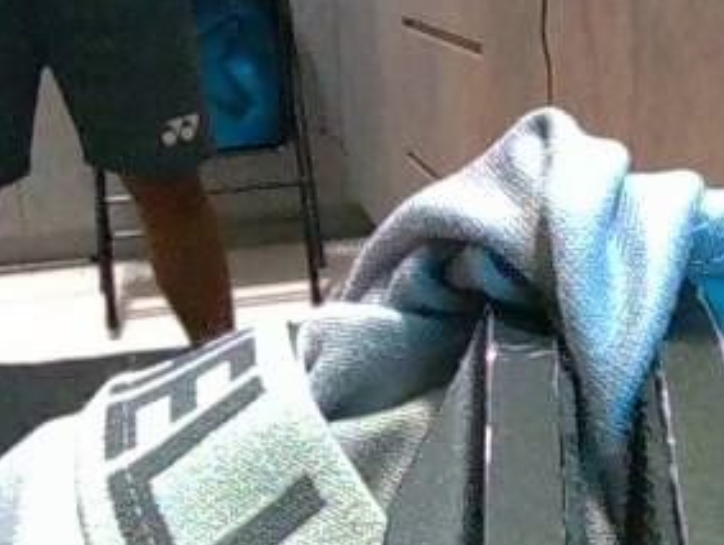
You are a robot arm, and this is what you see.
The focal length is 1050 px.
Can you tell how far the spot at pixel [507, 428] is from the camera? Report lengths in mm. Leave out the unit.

82

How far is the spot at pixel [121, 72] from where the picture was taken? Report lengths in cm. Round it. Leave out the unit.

125

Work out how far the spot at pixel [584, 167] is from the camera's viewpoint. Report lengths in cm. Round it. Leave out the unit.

10

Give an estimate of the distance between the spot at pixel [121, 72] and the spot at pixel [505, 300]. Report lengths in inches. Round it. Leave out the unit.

48

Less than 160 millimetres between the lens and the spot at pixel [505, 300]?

Yes.

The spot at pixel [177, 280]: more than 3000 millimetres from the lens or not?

No.

